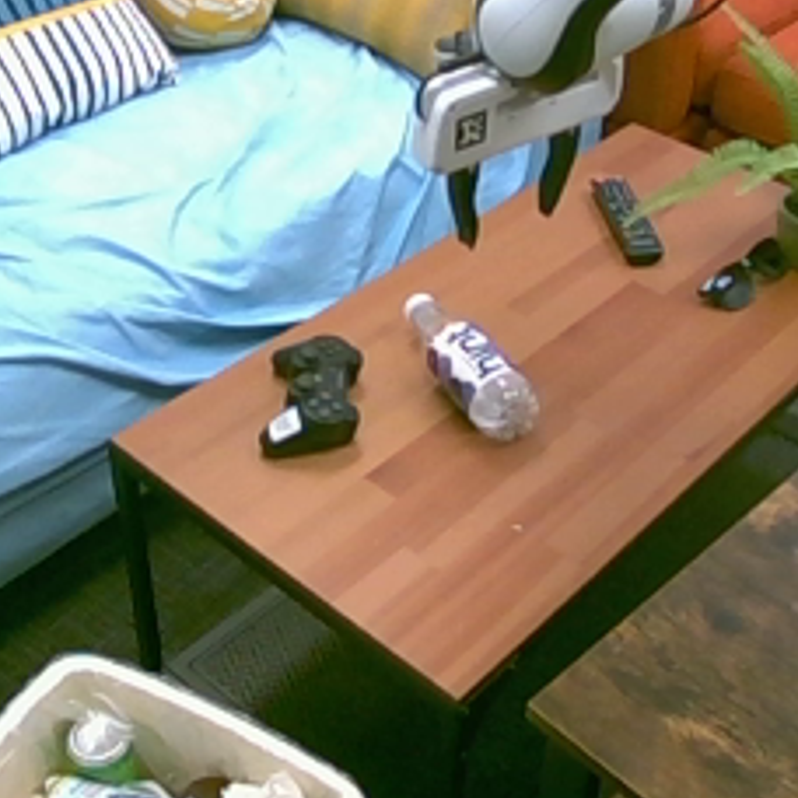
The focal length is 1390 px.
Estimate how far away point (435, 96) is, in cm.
110.0
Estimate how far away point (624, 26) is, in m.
0.968
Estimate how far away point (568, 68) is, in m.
0.946
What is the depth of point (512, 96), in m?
1.134
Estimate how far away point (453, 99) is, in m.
1.095
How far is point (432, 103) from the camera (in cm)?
110.2
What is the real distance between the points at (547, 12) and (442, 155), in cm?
21.9
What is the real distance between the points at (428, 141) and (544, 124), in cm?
11.4
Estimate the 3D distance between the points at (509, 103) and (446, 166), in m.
0.073
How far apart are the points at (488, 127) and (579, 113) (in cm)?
9.9
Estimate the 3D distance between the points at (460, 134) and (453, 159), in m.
0.022
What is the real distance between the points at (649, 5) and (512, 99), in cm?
18.2
